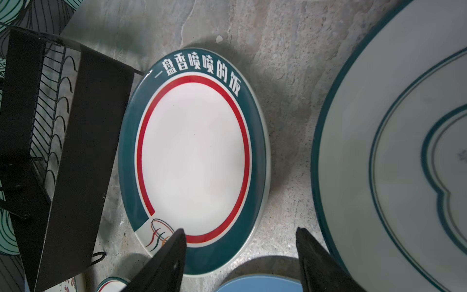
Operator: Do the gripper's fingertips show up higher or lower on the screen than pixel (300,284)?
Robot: higher
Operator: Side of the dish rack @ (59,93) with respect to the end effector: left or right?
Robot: left
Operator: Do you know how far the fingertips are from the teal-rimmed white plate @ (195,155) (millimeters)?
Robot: about 100 mm
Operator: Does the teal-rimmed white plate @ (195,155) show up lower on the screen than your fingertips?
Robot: no
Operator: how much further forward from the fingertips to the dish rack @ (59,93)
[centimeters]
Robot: about 27 cm
